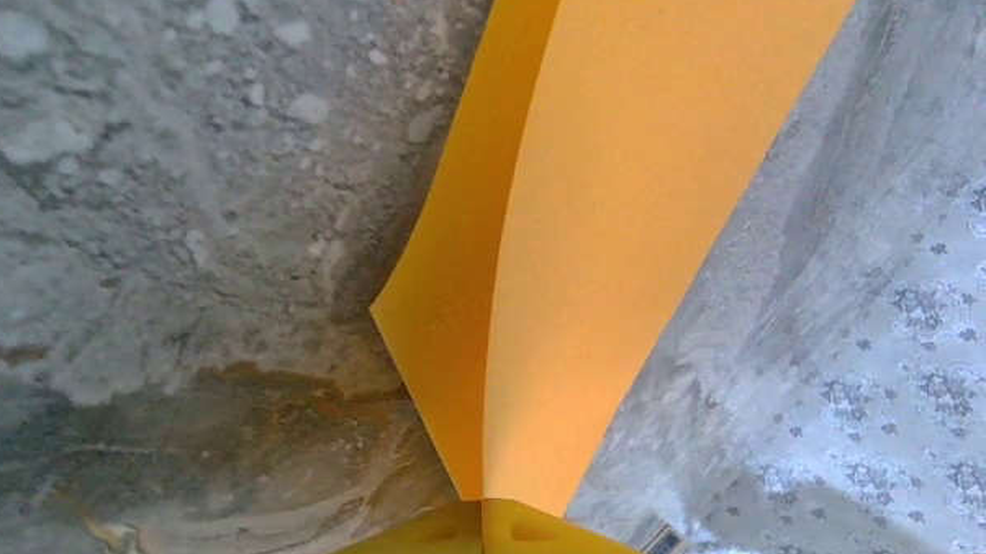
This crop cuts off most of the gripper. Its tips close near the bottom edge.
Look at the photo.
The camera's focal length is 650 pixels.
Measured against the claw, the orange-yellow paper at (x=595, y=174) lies right.
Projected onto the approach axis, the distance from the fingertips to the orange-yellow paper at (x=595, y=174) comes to 0.032 meters.
